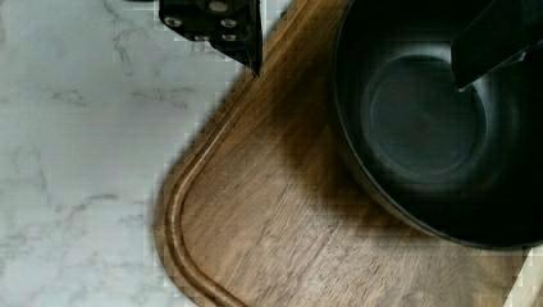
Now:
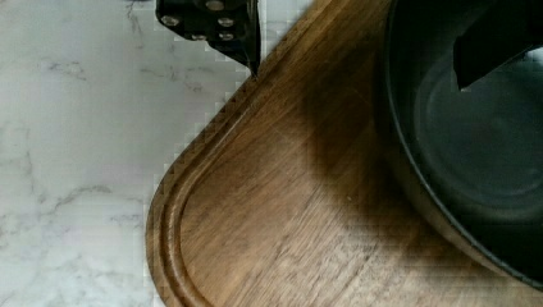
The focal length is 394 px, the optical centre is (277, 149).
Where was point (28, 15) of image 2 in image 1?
[28, 52]
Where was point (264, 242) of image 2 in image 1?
[250, 227]
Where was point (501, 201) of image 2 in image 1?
[430, 179]
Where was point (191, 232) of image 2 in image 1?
[190, 224]
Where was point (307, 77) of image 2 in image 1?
[274, 91]
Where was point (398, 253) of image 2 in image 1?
[355, 226]
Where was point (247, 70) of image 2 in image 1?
[223, 88]
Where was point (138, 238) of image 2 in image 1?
[145, 234]
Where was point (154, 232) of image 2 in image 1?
[160, 227]
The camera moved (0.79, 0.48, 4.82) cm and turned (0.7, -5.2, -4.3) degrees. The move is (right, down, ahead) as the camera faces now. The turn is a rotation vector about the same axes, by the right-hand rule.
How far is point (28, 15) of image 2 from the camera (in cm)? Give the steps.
In image 1: (28, 52)
Lens distortion: small
With the camera's turn undone = (28, 52) rotated by (-0.7, 5.2, 4.3) degrees = (83, 46)
Disparity in x = 83 - 28 = 55 px
Pixels from centre = 83 - 277 = -194 px
Depth = (focal length * move right - pixels from centre * move ahead) / disparity = (394 * 0.79 - (-194) * 4.82) / 55 = (311.26 - (-935.08)) / 55 = 1246.34 / 55 = 22.7 cm
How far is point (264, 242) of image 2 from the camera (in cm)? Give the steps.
In image 1: (250, 227)
Lens distortion: small
With the camera's turn undone = (250, 227) rotated by (-0.7, 5.2, 4.3) degrees = (280, 231)
Disparity in x = 280 - 264 = 16 px
Pixels from centre = 280 - 277 = 3 px
Depth = (focal length * move right - pixels from centre * move ahead) / disparity = (394 * 0.79 - 3 * 4.82) / 16 = (311.26 - 14.46) / 16 = 296.8 / 16 = 18.6 cm
